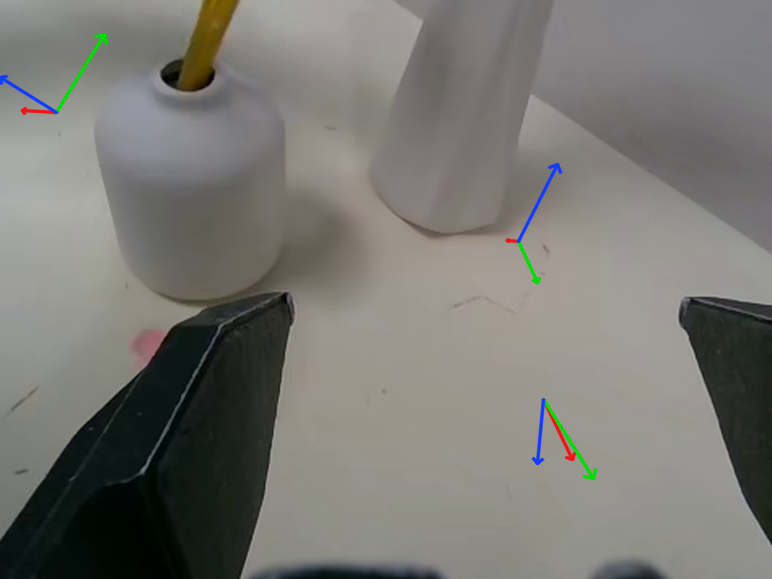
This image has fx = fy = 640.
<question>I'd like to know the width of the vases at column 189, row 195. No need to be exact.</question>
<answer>Roughly 7 cm</answer>
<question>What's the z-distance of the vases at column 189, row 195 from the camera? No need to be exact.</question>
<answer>Roughly 23 cm</answer>
